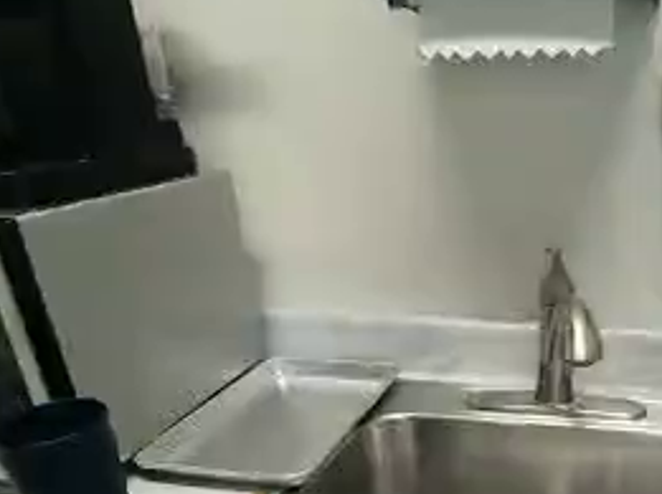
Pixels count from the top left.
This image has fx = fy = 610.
The spot at (280, 383) is at a depth of 100.7cm.
The spot at (488, 64) sits 84.7cm from the camera.
The camera sees the spot at (655, 350) at a depth of 79.8cm.
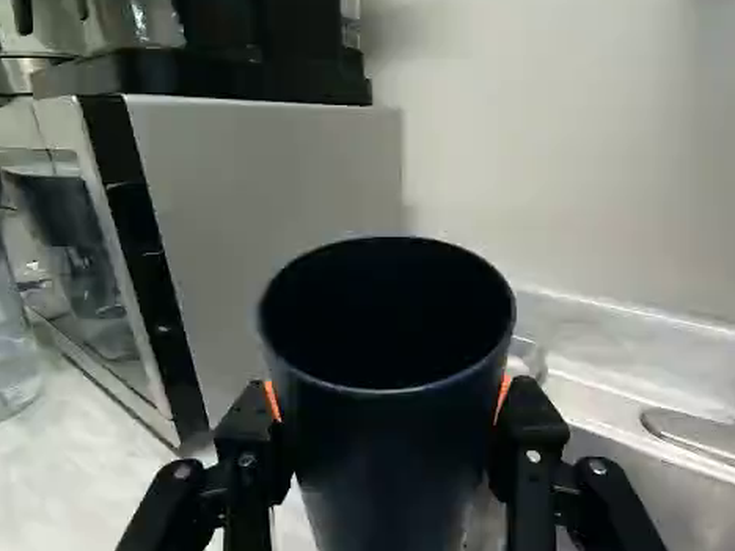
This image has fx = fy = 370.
The spot at (369, 14) is at a depth of 56.8cm.
The spot at (186, 218) sits 30.8cm from the camera.
The camera sees the spot at (575, 10) at a depth of 41.7cm.
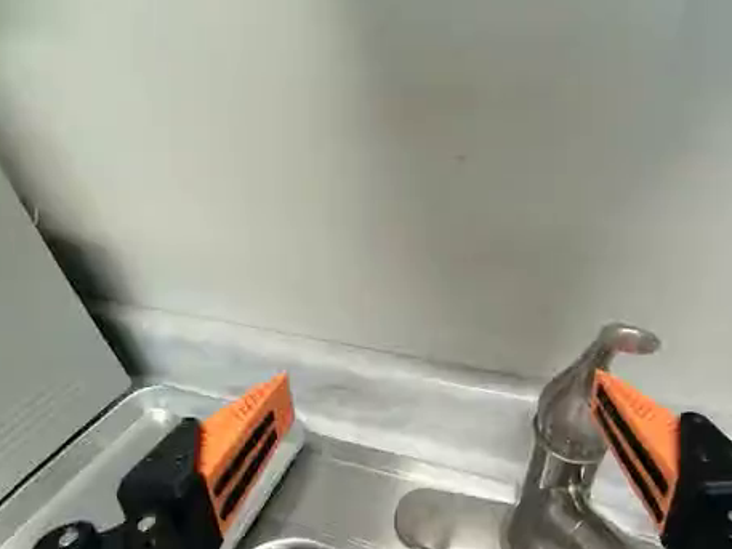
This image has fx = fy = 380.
The spot at (333, 56) is at a depth of 27.6cm.
The spot at (44, 397) sits 42.5cm from the camera.
The camera sees the spot at (708, 76) at a depth of 18.7cm.
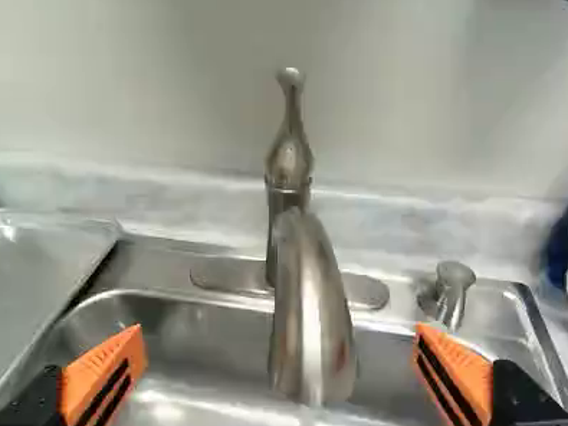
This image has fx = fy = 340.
The spot at (294, 170) is at a depth of 33.1cm.
The spot at (531, 193) sits 43.2cm from the camera.
The camera sees the spot at (226, 98) at a depth of 42.3cm.
